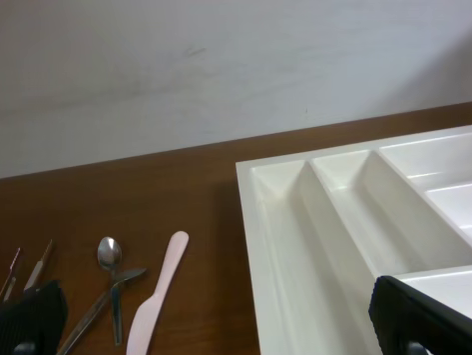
[request] Is it an upward or downward move in the gripper's image to point at the pink knife at x=145, y=319?
A) down
B) up
[reply] A)
[request] Are my finger tips less than 15cm off from the spoon at x=110, y=251?
A) Yes
B) No
[reply] B)
[request] How should I move, left or right, to get my gripper in line with the pink knife at x=145, y=319?
A) right
B) left
[reply] B)
[request] If the gripper moves 20cm in the direction it points, is it still short of the pink knife at x=145, y=319, or not?
A) No
B) Yes
[reply] A)
